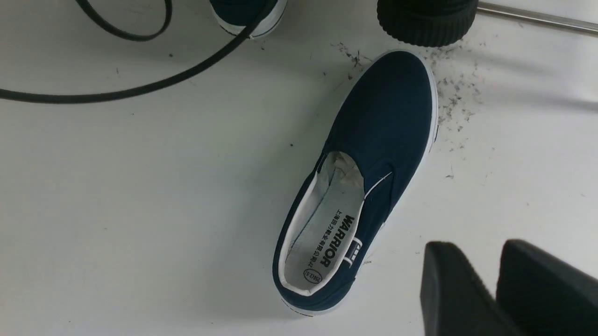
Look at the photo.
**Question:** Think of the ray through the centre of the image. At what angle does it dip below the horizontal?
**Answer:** 67 deg

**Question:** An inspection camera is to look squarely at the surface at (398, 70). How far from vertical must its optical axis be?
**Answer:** 13 deg

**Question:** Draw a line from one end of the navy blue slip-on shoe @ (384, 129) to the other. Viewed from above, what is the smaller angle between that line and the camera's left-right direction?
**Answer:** 59 deg

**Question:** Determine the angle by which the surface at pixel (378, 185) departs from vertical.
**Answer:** 40 deg

